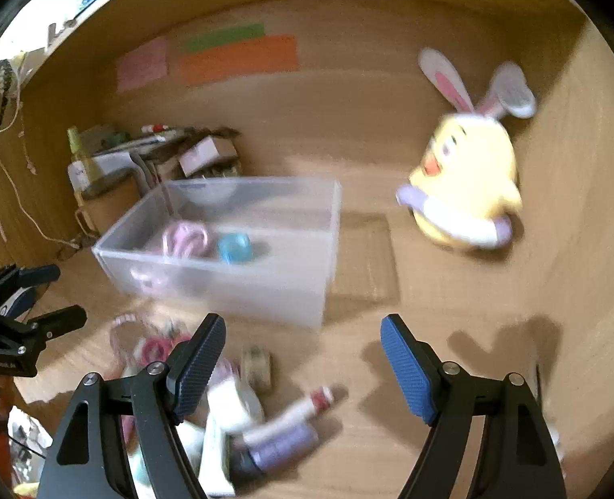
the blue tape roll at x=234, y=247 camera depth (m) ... 0.284
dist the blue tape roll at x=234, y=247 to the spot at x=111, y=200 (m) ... 0.194
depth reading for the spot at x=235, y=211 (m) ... 0.334
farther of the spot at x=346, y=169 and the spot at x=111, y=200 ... spot at x=346, y=169
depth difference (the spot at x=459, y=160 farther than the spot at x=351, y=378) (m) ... 0.042
